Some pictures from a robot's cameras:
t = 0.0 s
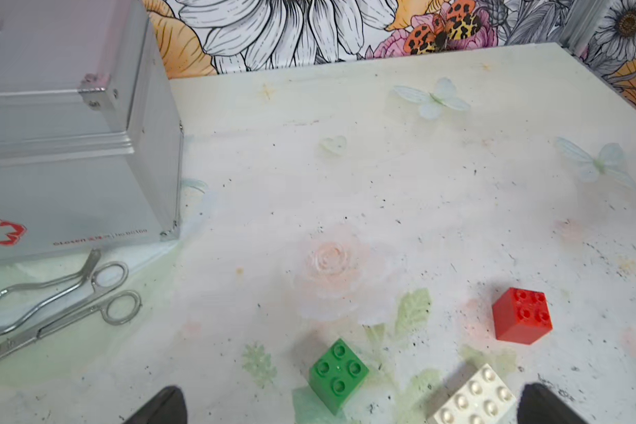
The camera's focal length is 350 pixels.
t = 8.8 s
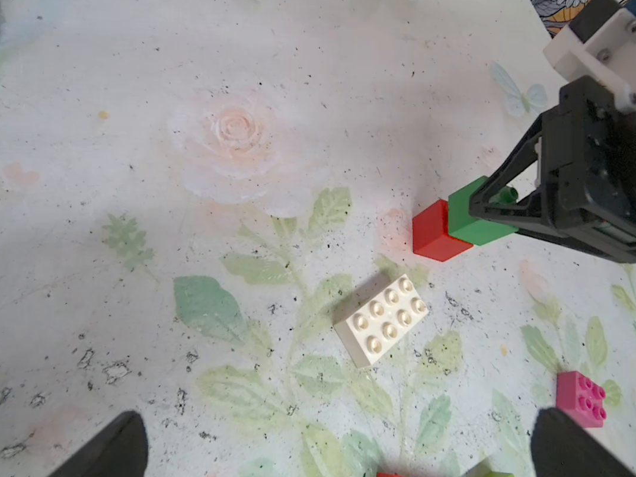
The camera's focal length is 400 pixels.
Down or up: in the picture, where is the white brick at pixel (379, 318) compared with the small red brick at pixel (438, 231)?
down
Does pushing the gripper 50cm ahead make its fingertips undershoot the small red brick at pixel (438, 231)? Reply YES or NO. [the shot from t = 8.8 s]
NO
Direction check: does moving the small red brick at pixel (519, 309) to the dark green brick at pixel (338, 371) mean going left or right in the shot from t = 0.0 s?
left
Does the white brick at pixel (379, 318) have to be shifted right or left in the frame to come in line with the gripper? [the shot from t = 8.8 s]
left
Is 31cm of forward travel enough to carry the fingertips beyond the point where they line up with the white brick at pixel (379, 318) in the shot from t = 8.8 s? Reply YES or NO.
YES
